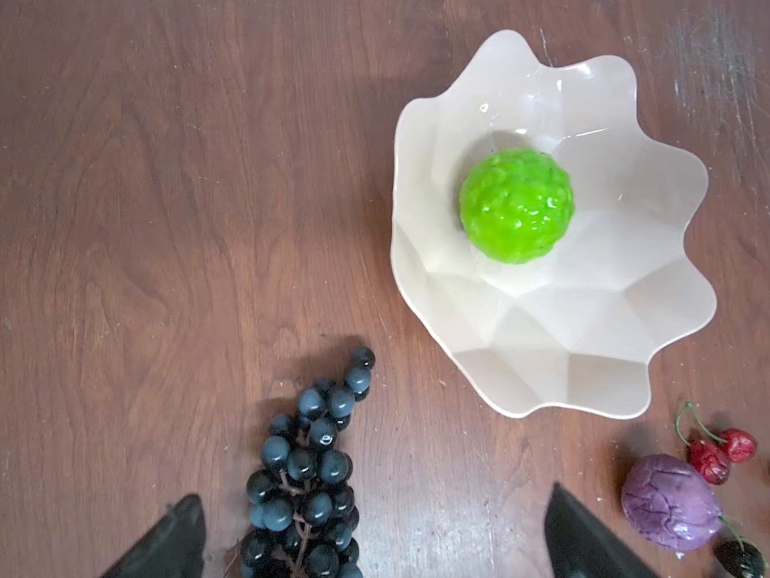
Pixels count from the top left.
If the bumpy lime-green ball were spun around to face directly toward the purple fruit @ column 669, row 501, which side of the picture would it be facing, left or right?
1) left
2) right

2) right

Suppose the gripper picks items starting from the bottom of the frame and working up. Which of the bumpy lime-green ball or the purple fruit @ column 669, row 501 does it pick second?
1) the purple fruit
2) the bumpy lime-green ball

2) the bumpy lime-green ball

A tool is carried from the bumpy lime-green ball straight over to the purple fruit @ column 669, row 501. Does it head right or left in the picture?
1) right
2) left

1) right

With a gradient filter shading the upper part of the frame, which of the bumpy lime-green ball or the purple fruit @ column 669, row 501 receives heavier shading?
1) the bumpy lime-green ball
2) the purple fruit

1) the bumpy lime-green ball

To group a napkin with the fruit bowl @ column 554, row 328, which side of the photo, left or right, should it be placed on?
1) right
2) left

1) right

